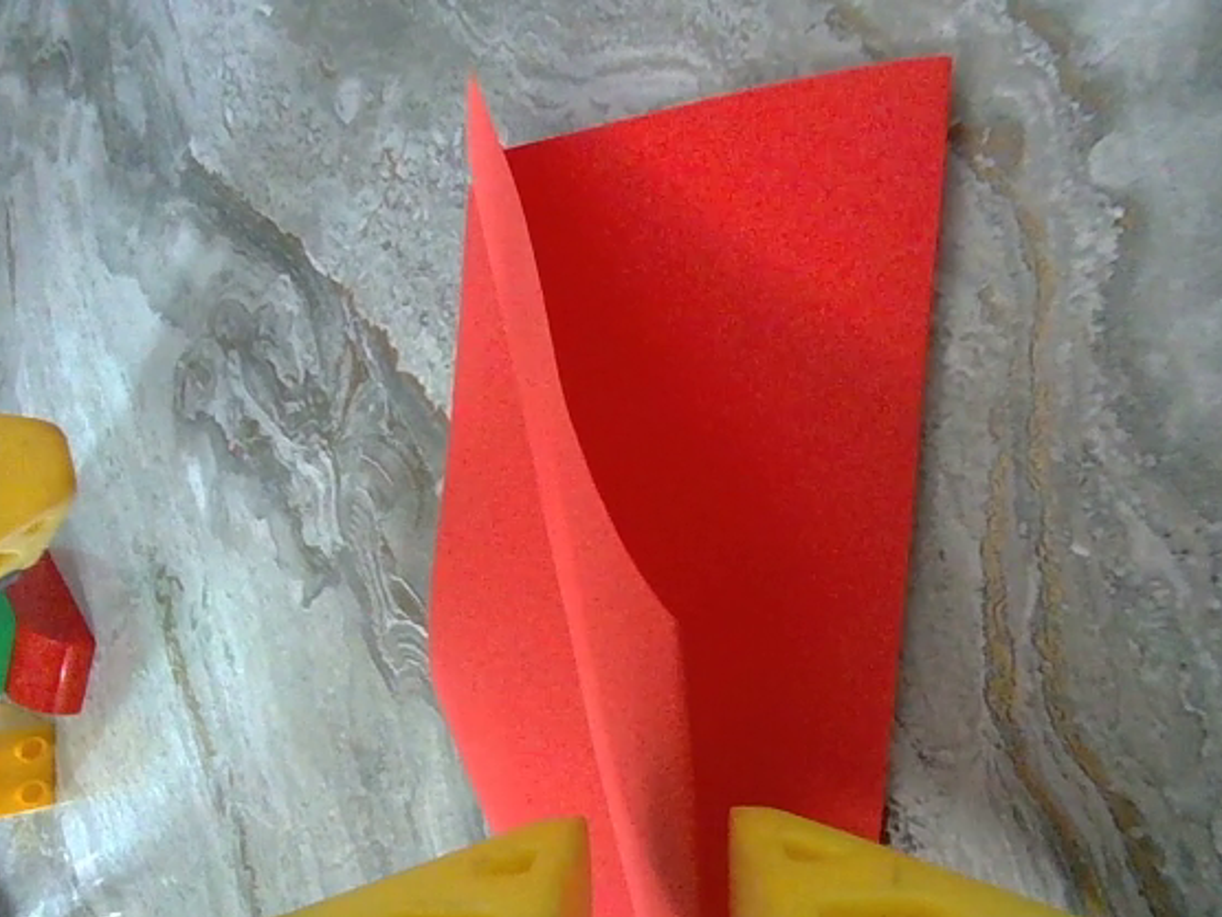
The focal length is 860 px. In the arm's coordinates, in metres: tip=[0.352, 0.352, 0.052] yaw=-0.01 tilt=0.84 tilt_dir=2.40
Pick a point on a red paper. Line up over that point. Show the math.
Red paper: pixel (671, 570)
Spot straight below the gripper: (791, 805)
Gap right in the picture ≈ -0.017 m
Gap up in the picture ≈ 0.032 m
Picture right, in the arm's axes = (cos(yaw), sin(yaw)) = (cos(-0.01), sin(-0.01)) = (1.000, -0.010)
Picture up, in the arm's axes = (-sin(yaw), cos(yaw)) = (0.010, 1.000)
Move = gap right × picture right + gap up × picture up = -0.017 × (1.000, -0.010) + 0.032 × (0.010, 1.000) = (-0.017, 0.032) m
Goal = tip + move = (0.352, 0.352) + (-0.017, 0.032) = (0.335, 0.384) m
Length of the move = √((-0.017)² + 0.032²) = 0.036 m
Lined up to begin with (within 0.02 m)? 0.036 ≥ 0.02, so no
